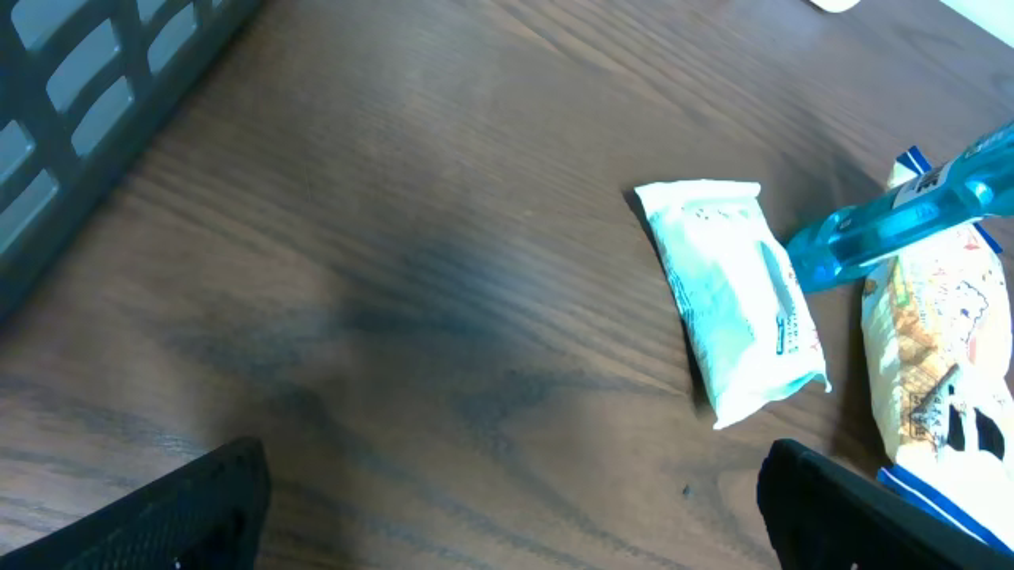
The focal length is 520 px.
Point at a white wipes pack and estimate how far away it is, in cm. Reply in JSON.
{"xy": [731, 274], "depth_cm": 23.9}
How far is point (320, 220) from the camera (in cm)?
20.6
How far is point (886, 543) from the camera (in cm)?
6.6
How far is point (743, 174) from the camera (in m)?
0.32
